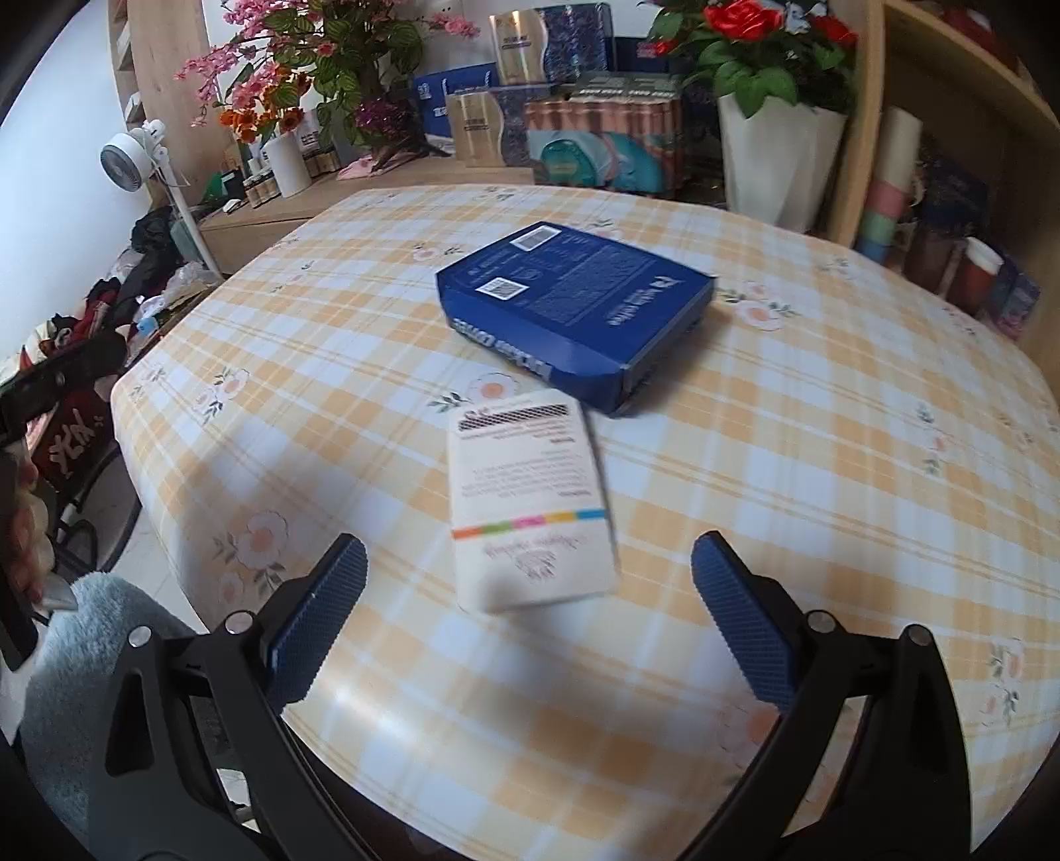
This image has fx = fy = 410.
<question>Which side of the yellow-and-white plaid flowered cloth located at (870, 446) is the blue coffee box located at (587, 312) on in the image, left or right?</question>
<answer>left</answer>
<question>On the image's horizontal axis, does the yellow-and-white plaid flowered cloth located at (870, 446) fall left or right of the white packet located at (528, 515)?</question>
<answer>right</answer>
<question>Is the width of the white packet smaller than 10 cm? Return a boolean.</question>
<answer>true</answer>
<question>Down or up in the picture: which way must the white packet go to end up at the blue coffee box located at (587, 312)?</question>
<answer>up</answer>
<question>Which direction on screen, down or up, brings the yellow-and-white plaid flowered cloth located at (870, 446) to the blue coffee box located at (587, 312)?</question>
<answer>up</answer>
